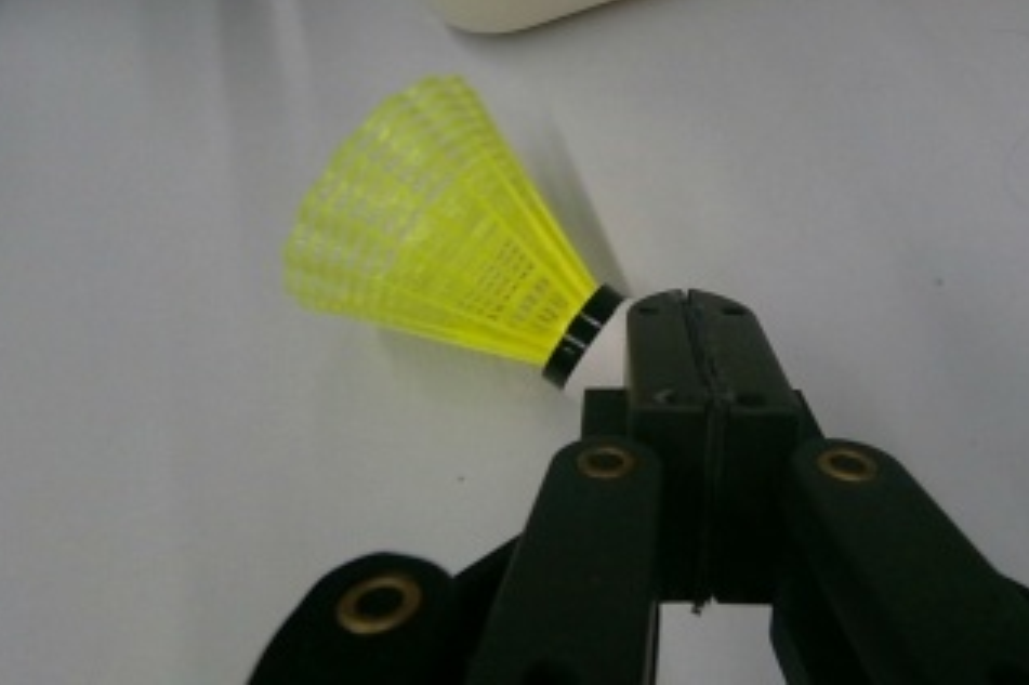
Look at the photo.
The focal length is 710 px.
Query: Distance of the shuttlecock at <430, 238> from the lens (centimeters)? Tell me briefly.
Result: The shuttlecock at <430, 238> has a depth from the camera of 15.3 cm.
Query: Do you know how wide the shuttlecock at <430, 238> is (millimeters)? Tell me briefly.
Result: The physical width of the shuttlecock at <430, 238> comes out to 59 mm.
